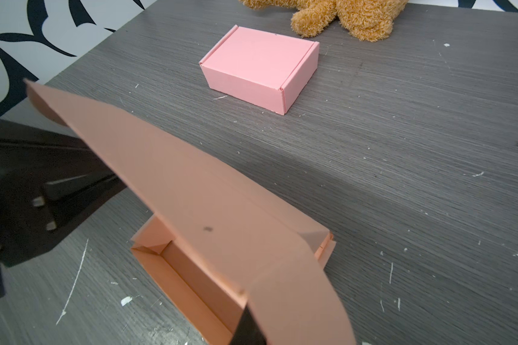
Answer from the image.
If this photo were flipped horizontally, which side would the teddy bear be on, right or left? left
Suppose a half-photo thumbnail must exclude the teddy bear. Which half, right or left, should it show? left
